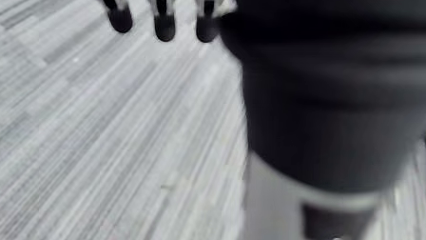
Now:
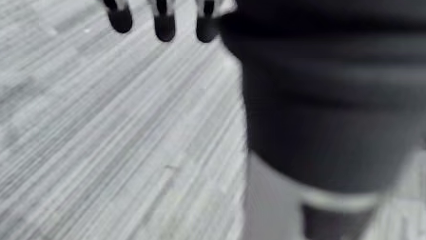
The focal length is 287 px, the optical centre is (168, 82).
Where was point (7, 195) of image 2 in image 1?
[14, 235]
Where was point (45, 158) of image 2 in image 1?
[47, 193]
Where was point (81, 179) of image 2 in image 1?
[84, 209]
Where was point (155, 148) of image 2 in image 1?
[149, 170]
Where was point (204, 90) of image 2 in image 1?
[188, 109]
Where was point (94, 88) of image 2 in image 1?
[87, 117]
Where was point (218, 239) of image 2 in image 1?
out of view
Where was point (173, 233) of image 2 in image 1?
out of view
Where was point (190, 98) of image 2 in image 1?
[177, 118]
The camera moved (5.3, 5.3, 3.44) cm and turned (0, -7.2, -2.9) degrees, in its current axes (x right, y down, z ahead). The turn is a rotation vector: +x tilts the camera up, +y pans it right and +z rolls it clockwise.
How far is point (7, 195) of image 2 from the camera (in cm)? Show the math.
In image 1: (14, 235)
Lens distortion: small
With the camera's turn undone = (14, 235) rotated by (0, 7.2, 2.9) degrees = (51, 220)
Parallax in x = 51 - 7 = 44 px
Pixels from centre = 51 - 168 = -117 px
Depth = (focal length × move right - pixels from centre × move ahead) / parallax = (287 × 5.3 - (-117) × 3.44) / 44 = (1521.1 - (-402.48)) / 44 = 1923.58 / 44 = 43.7 cm
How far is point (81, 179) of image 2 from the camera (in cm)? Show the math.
In image 1: (84, 209)
Lens distortion: small
With the camera's turn undone = (84, 209) rotated by (0, 7.2, 2.9) degrees = (116, 202)
Parallax in x = 116 - 81 = 35 px
Pixels from centre = 116 - 168 = -52 px
Depth = (focal length × move right - pixels from centre × move ahead) / parallax = (287 × 5.3 - (-52) × 3.44) / 35 = (1521.1 - (-178.88)) / 35 = 1699.98 / 35 = 48.6 cm
